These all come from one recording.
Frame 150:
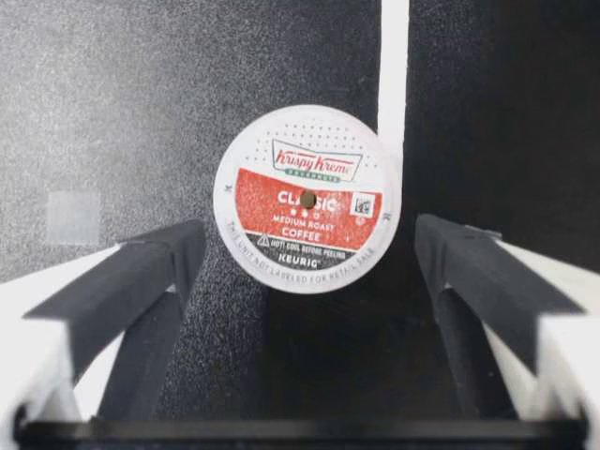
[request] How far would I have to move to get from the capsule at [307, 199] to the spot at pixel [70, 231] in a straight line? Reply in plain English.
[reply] Best guess: 8.7cm.
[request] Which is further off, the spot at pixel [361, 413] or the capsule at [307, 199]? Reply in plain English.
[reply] The spot at pixel [361, 413] is more distant.
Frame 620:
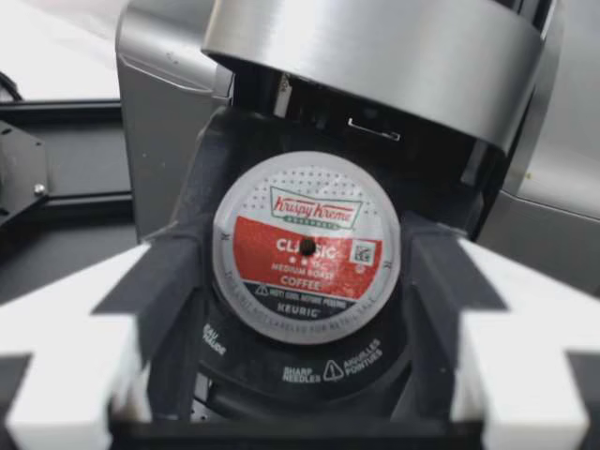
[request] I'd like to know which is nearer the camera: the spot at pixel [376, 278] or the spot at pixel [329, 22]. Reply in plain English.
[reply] Going with the spot at pixel [376, 278].
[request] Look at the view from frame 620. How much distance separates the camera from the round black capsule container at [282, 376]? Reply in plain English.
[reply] Close to 17.4cm.
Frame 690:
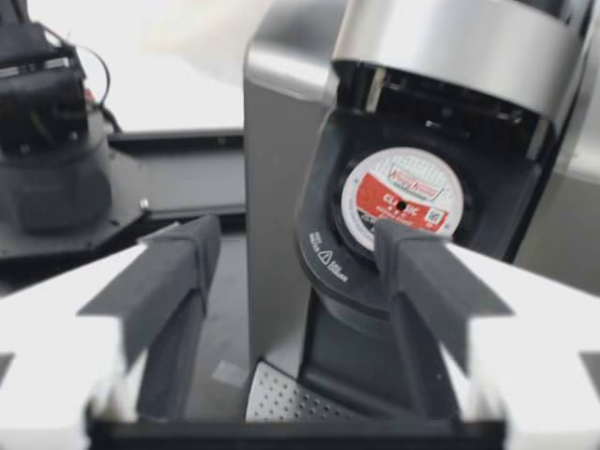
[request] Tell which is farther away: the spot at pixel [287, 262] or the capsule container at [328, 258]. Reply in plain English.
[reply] The spot at pixel [287, 262] is further.
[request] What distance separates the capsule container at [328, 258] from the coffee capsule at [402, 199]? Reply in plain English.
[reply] Estimated: 4.0cm.
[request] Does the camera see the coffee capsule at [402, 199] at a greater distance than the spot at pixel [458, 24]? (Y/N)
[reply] Y
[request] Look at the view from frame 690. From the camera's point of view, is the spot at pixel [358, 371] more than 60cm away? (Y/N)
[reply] N
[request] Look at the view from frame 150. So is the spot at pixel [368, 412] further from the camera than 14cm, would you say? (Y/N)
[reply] Y
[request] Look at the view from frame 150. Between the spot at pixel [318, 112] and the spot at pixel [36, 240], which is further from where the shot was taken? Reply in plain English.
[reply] The spot at pixel [36, 240] is the farther one.
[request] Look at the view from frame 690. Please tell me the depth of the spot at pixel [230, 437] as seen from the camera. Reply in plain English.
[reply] Approximately 6.0cm.
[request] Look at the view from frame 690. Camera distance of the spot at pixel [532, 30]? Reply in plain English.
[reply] The spot at pixel [532, 30] sits about 21.1cm away.
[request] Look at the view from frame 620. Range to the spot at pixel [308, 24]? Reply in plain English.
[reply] Around 14.7cm.
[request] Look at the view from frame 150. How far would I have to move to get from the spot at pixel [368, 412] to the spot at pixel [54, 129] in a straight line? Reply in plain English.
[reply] Best guess: 14.0cm.
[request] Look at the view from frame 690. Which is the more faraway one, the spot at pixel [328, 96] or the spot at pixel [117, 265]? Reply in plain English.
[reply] The spot at pixel [328, 96], I'd say.
